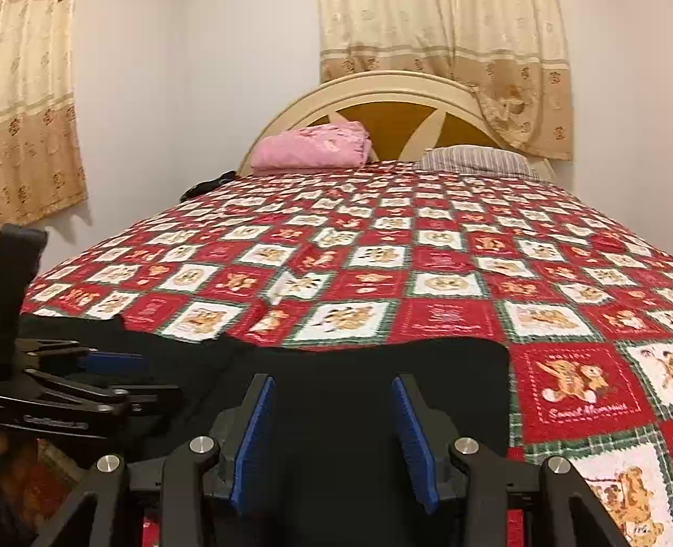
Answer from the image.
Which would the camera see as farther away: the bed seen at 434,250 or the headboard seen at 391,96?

headboard

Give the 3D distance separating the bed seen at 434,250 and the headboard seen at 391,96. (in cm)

148.1

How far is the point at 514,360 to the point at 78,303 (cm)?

59.6

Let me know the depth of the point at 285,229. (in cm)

63.4

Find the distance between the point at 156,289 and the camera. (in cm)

43.5

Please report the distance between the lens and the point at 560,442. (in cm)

12.2

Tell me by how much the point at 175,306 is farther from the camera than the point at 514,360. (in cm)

19.2

